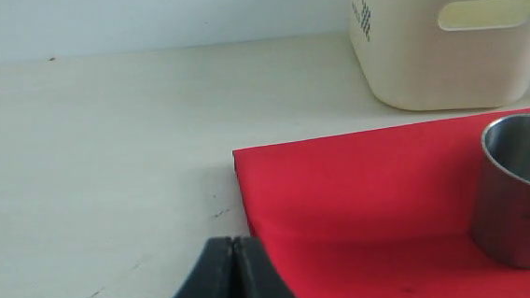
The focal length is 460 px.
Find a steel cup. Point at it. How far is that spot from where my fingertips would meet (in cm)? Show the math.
Where the fingertips would meet: at (236, 270), depth ≈ 12.0 cm
Steel cup: at (505, 188), depth ≈ 28.1 cm
Forward = object depth − fingertip depth = 28.1 − 12.0 = 16.1 cm
Right of the fingertips ≈ 16.5 cm
Down from the fingertips ≈ -0.8 cm
Straight-line distance = √(forward² + right² + down²) = √(16.1² + 16.5² + (-0.8)²) = 23.1 cm
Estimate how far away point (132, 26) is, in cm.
65.3
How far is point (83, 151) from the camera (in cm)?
47.7
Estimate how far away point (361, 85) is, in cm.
53.8
